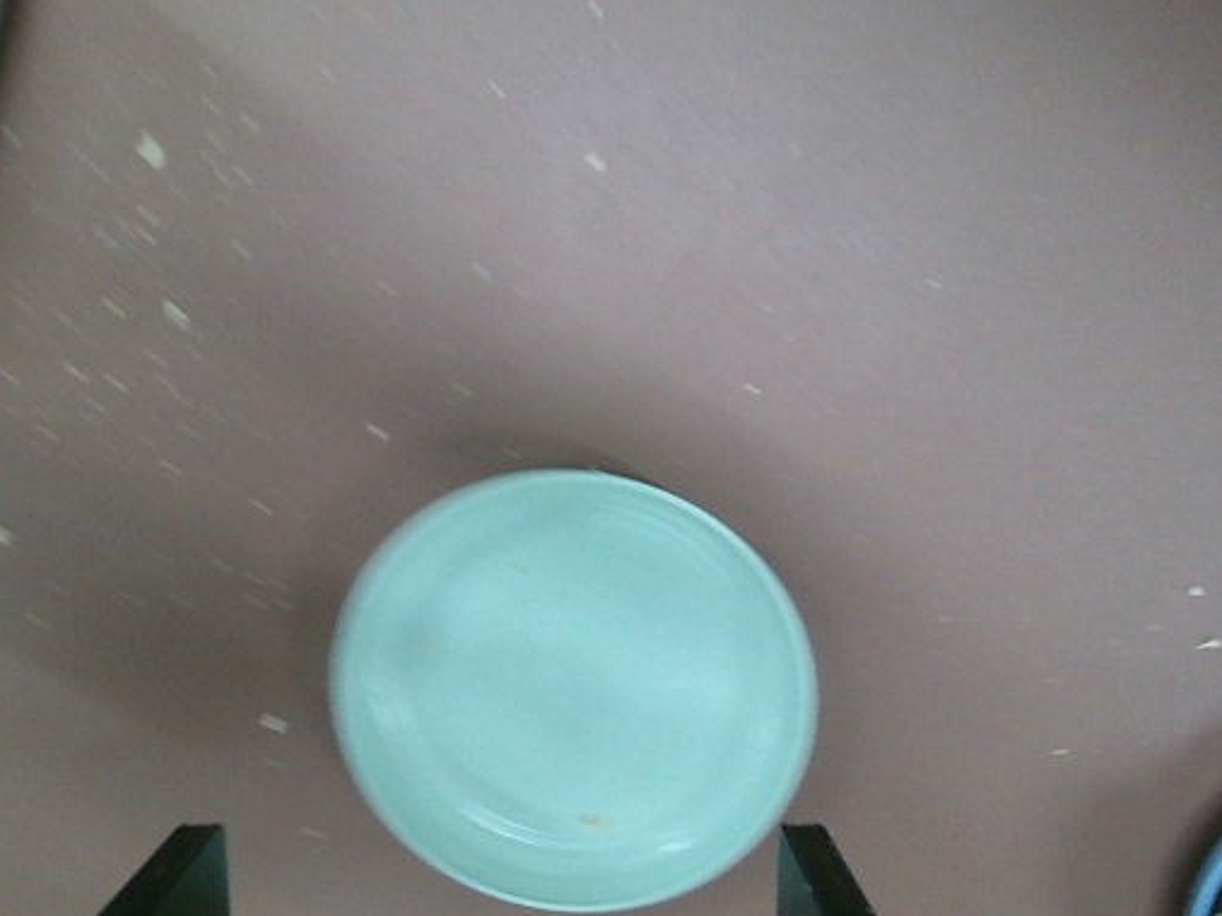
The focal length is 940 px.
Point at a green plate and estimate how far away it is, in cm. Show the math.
Location: (574, 688)
Opposite edges: (343, 615), (805, 769)
Apparent size = sqrt((805 - 343)^2 + (769 - 615)^2) = 487 px
Actual size: about 20.8 cm
Distance = focal length * actual size / apparent size = 940 * 20.8 / 487 = 40.1 cm
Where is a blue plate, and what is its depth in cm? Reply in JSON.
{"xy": [1203, 905], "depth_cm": 39.4}
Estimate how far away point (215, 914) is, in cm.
14.6
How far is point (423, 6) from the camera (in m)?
0.36
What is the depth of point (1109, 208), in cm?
35.5
